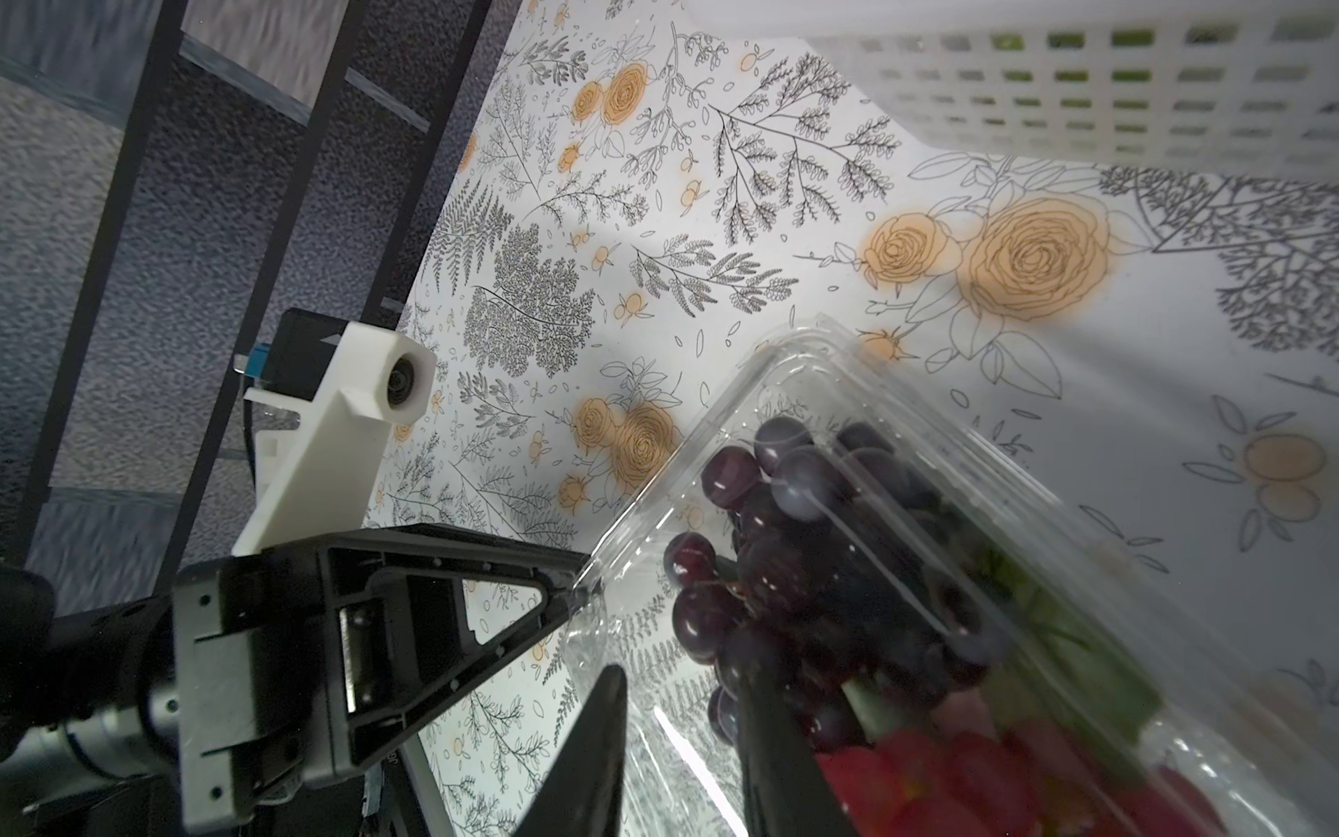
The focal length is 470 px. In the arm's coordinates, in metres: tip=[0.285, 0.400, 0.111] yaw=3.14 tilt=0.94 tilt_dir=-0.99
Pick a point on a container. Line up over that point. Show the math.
Container: at (1132, 655)
Spot straight below the gripper: (767, 659)
Offset right in the image ≈ 0.078 m
Offset up in the image ≈ 0.001 m
Image right, in the arm's axes = (cos(yaw), sin(yaw)) = (cos(3.14), sin(3.14)) = (-1.000, 0.002)
Image up, in the arm's axes = (-sin(yaw), cos(yaw)) = (-0.002, -1.000)
Move = offset right × image right + offset up × image up = 0.078 × (-1.000, 0.002) + 0.001 × (-0.002, -1.000) = (-0.078, -0.001) m
Goal = tip + move = (0.285, 0.400) + (-0.078, -0.001) = (0.207, 0.399) m
Distance to move = √((-0.078)² + (-0.001)²) = 0.078 m
Lined up already (within 0.02 m)? 0.078 ≥ 0.02, so no
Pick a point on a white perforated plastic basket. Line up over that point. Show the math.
White perforated plastic basket: at (1201, 85)
Spot straight below the gripper: (767, 659)
Offset right in the image ≈ 0.103 m
Offset up in the image ≈ 0.111 m
Image right, in the arm's axes = (cos(yaw), sin(yaw)) = (cos(3.14), sin(3.14)) = (-1.000, 0.002)
Image up, in the arm's axes = (-sin(yaw), cos(yaw)) = (-0.002, -1.000)
Move = offset right × image right + offset up × image up = 0.103 × (-1.000, 0.002) + 0.111 × (-0.002, -1.000) = (-0.103, -0.111) m
Goal = tip + move = (0.285, 0.400) + (-0.103, -0.111) = (0.182, 0.289) m
Distance to move = √((-0.103)² + (-0.111)²) = 0.151 m
Lined up already (within 0.02 m)? 0.151 ≥ 0.02, so no
